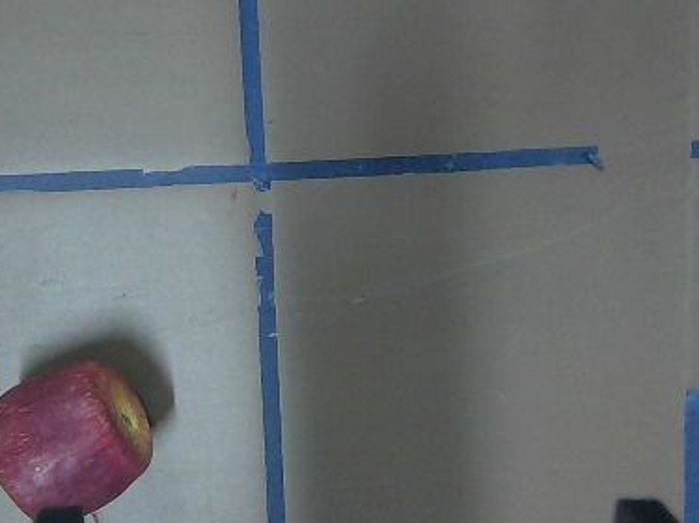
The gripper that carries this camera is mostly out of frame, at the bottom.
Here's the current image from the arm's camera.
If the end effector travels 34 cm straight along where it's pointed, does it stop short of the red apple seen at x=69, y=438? No
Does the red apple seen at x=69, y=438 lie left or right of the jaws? Left
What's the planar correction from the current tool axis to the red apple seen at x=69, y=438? 11.8 cm left and 8.7 cm down
